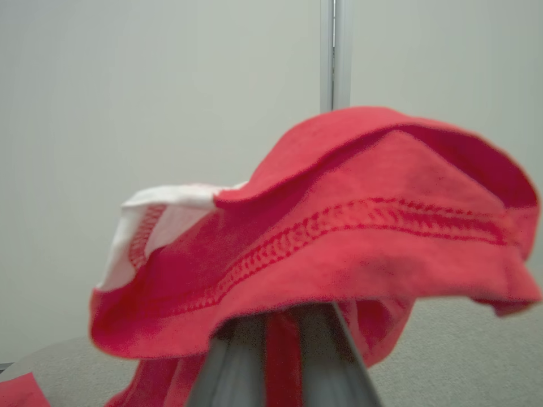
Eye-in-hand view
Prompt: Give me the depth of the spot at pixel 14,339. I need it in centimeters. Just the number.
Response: 72.4

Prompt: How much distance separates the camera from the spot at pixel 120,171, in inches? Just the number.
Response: 25.4

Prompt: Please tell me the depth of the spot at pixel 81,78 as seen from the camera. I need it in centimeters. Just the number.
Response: 58.8

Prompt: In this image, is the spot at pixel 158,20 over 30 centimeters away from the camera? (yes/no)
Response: Yes.

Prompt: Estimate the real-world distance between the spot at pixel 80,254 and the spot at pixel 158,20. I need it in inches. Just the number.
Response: 22.0

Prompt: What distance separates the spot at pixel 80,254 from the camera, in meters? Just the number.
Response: 0.684

